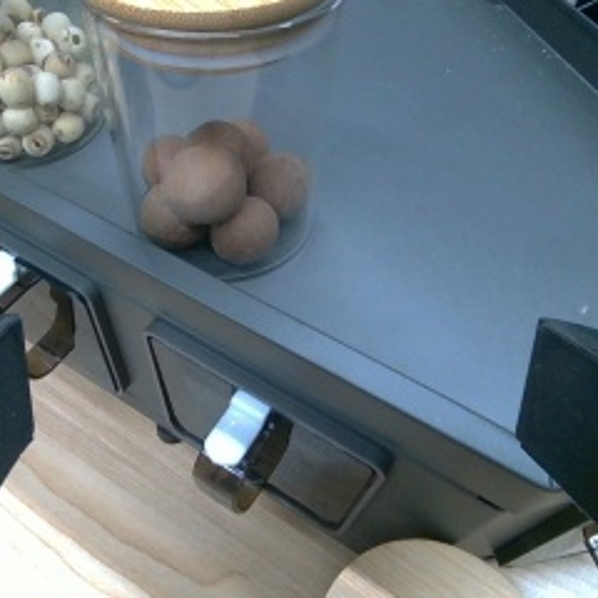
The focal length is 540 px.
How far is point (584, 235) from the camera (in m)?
0.184
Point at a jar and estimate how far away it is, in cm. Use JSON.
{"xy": [218, 73], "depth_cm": 11.8}
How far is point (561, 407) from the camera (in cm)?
8.2
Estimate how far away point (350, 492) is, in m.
0.174
